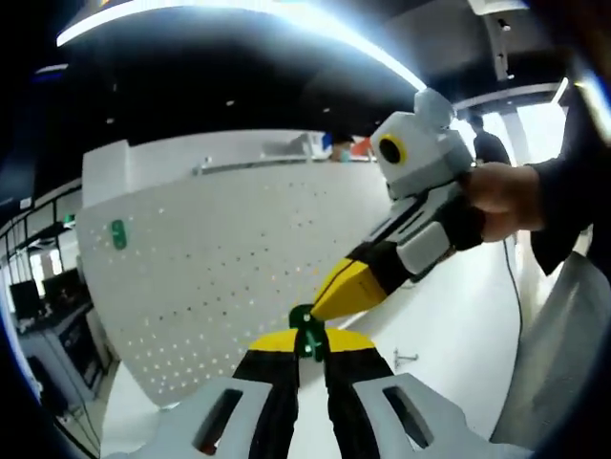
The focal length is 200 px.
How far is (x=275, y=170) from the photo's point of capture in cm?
35.2

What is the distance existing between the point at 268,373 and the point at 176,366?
12.12 inches

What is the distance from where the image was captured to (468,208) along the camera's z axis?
101 mm

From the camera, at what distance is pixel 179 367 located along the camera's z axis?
0.751 feet

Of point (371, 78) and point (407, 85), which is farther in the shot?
point (407, 85)

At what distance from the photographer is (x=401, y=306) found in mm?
445

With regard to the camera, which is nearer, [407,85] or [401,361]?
[401,361]

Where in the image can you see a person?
(487, 149)

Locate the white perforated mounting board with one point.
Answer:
(210, 269)

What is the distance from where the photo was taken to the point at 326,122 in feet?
10.619

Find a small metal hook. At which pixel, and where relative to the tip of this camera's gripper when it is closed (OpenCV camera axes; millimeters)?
[407,359], offset (171, 164, 145)

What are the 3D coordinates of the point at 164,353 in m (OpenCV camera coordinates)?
(-0.229, 0.190, 0.219)

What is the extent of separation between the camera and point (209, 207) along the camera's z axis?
284 millimetres

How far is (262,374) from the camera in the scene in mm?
61

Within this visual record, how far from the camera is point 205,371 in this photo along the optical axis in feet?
0.833

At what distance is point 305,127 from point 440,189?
11.650ft

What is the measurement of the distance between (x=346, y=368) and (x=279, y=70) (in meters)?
2.699

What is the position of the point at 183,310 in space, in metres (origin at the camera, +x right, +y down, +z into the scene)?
(-0.189, 0.116, 0.250)

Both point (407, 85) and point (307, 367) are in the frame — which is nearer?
point (307, 367)

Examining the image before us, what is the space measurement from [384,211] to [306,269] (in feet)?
0.955

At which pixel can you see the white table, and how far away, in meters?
(458, 316), 0.316 meters
